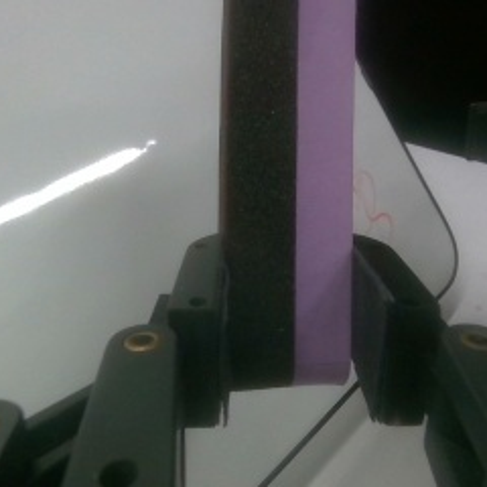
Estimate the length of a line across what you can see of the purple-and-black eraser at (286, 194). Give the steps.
Physical size ≈ 2.4 cm
Endpoints: (222, 194), (352, 195)
Size in the image = √((352 - 222)² + (195 - 194)²) = 130 px
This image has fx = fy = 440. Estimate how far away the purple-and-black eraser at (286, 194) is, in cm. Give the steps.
Depth = focal length · physical size / size in the image = 440 · 2.4 / 130 = 8.1 cm
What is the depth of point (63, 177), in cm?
17.4
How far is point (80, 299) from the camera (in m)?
0.166
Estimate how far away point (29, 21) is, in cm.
18.0
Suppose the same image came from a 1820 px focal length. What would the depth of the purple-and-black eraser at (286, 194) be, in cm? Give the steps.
Depth = focal length · physical size / size in the image = 1820 · 2.4 / 130 = 33.6 cm
